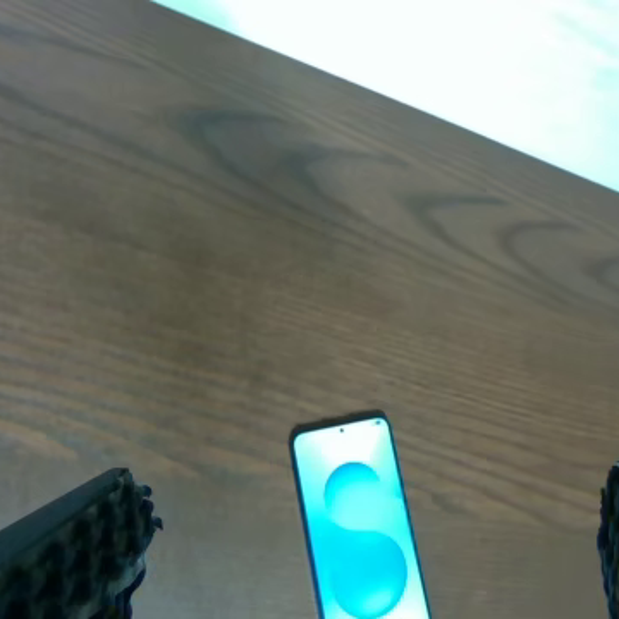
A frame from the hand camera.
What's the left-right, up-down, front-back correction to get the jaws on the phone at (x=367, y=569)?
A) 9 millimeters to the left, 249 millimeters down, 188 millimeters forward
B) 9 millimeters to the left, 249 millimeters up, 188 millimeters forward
A)
